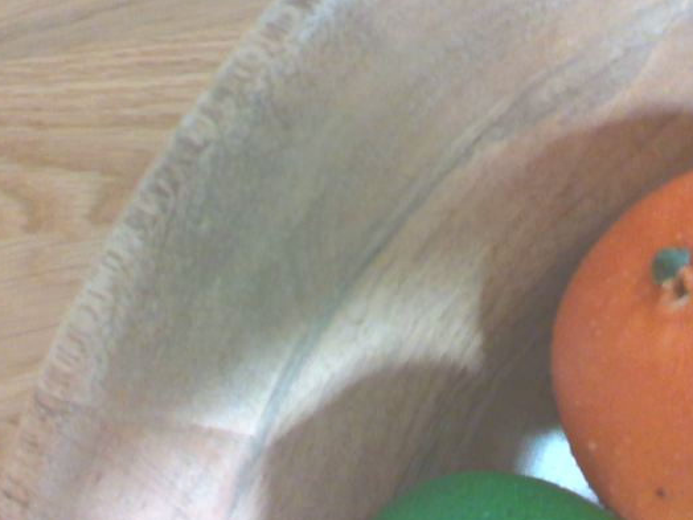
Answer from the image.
distance from camera to the spot at pixel <212, 385>: 125 mm
straight-line distance the spot at pixel <139, 344> to the spot at pixel <520, 457>: 91 mm
estimated depth of the spot at pixel <139, 344>: 111 mm
